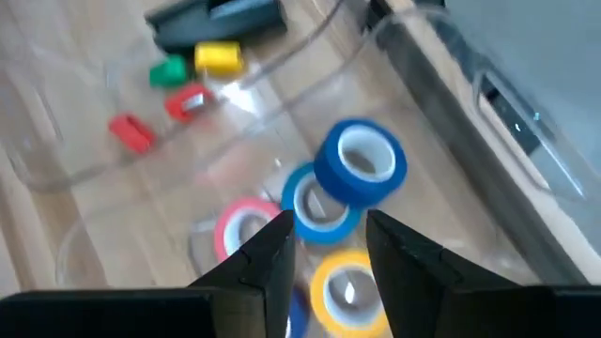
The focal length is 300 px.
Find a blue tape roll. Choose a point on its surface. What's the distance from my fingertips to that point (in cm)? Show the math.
Where the fingertips would meet: at (334, 220), depth ≈ 10.9 cm
Blue tape roll: at (360, 189), depth ≈ 19.5 cm
Forward = object depth - fingertip depth = 19.5 - 10.9 = 8.6 cm
Right of the fingertips ≈ 2.5 cm
Down from the fingertips ≈ -0.5 cm
Straight-line distance = √(forward² + right² + down²) = √(8.6² + 2.5² + (-0.5)²) = 9.0 cm
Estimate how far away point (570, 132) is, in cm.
22.1
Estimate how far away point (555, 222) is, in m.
0.207
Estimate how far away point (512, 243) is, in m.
0.222
